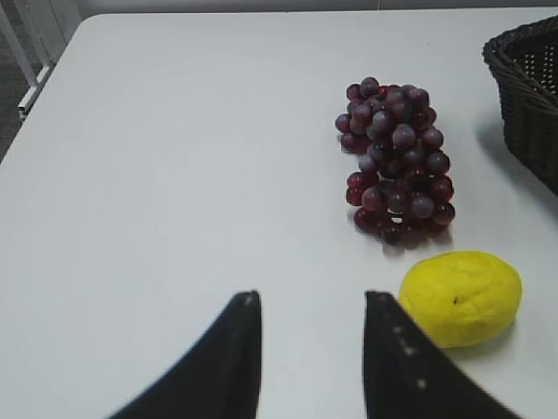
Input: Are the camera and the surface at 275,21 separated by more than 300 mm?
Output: yes
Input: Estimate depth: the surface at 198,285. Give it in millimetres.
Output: Estimated at 401 mm.
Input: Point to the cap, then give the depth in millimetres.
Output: I can't spot any cap.
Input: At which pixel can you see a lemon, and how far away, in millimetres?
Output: 461,296, 317 mm
